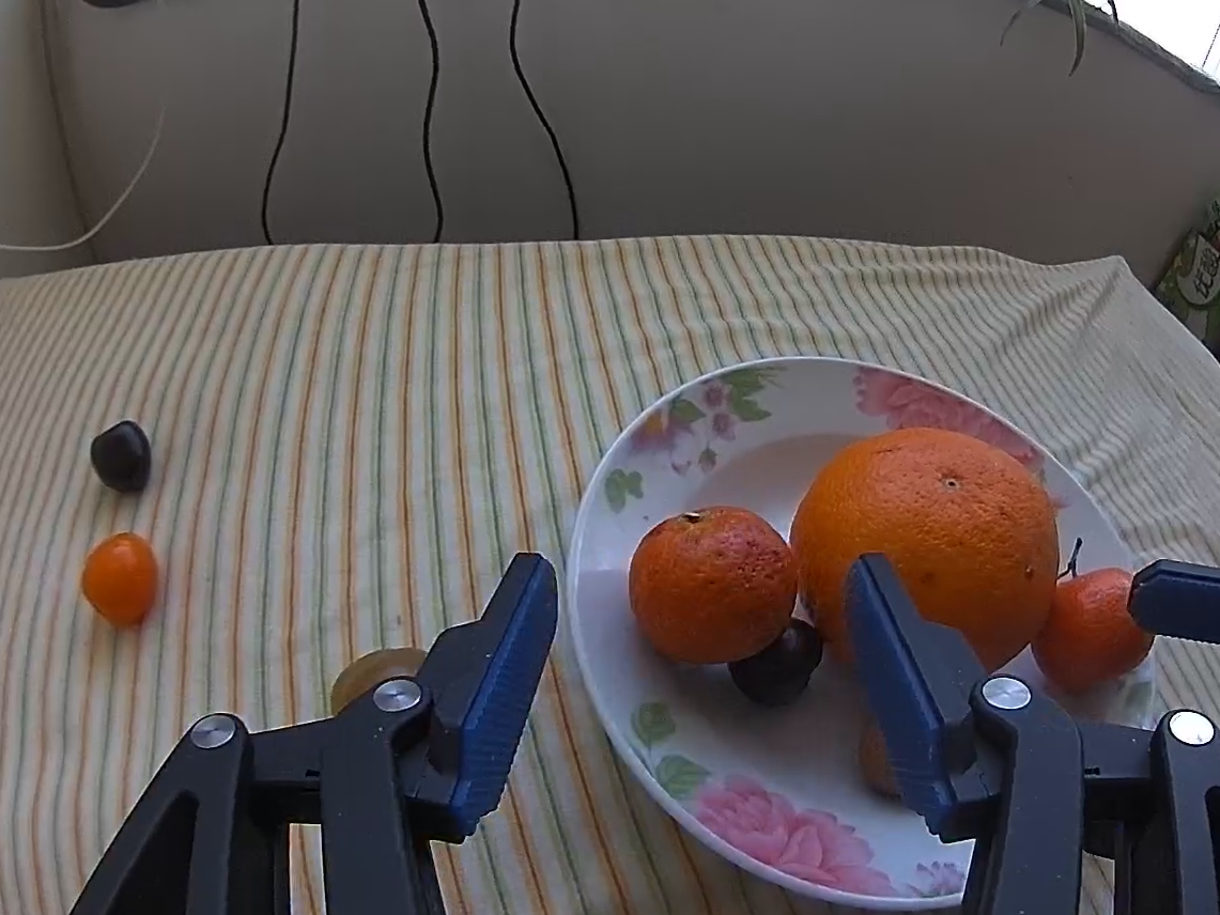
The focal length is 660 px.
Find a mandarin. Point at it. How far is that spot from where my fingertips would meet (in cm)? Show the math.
Where the fingertips would meet: pixel (700, 569), depth ≈ 13.1 cm
Mandarin: pixel (710, 584), depth ≈ 13.3 cm
Forward = object depth − fingertip depth = 13.3 − 13.1 = 0.2 cm
Right of the fingertips ≈ 0.2 cm
Down from the fingertips ≈ 0.4 cm
Distance = √(forward² + right² + down²) = √(0.2² + 0.2² + 0.4²) = 0.5 cm
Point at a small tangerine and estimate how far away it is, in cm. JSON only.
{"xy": [1089, 626], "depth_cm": 14.4}
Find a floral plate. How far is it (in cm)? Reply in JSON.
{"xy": [749, 458], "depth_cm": 20.8}
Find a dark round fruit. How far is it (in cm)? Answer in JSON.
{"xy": [775, 664], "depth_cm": 15.0}
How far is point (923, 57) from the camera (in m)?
0.445
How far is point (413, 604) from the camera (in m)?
0.166
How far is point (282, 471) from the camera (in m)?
0.184
